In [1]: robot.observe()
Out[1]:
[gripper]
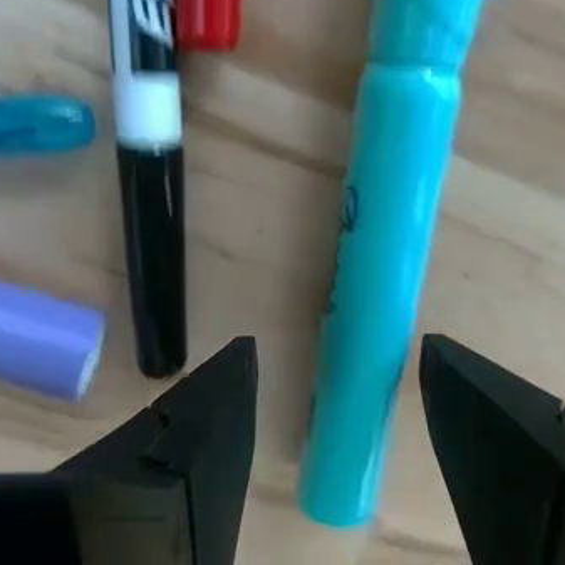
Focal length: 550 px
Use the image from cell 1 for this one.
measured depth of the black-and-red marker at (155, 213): 0.099 m
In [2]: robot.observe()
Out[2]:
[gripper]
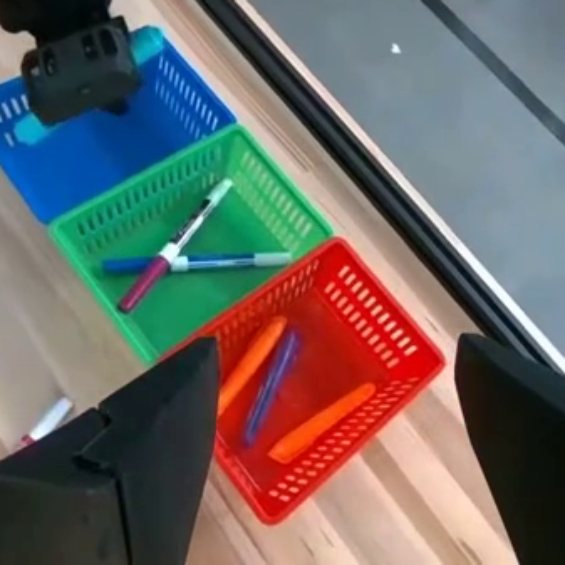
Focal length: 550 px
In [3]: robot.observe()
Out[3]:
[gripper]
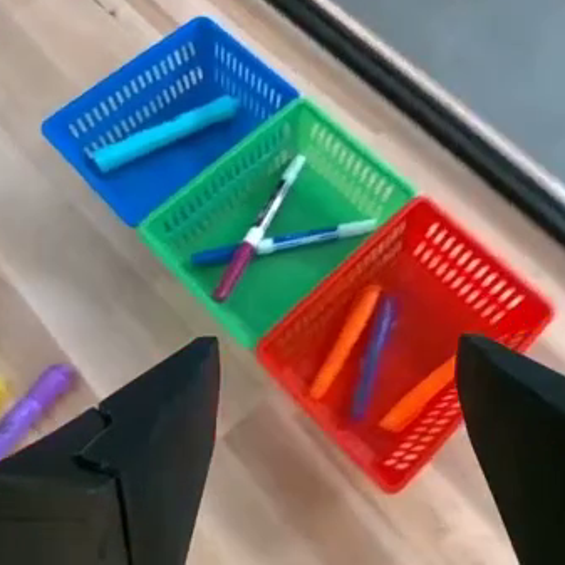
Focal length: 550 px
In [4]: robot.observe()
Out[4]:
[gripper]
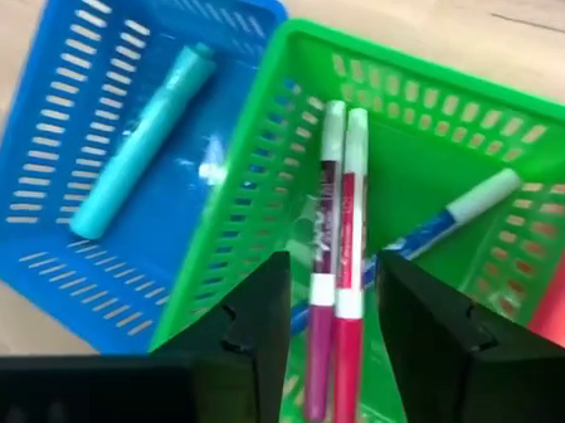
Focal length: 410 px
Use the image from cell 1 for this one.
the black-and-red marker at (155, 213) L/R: left
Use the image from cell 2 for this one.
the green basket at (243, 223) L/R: left
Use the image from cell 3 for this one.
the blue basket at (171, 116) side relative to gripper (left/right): left
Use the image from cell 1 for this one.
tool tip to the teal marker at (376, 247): 0.025 m
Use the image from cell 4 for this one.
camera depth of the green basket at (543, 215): 0.136 m
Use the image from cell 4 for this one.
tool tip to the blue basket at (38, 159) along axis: 0.097 m
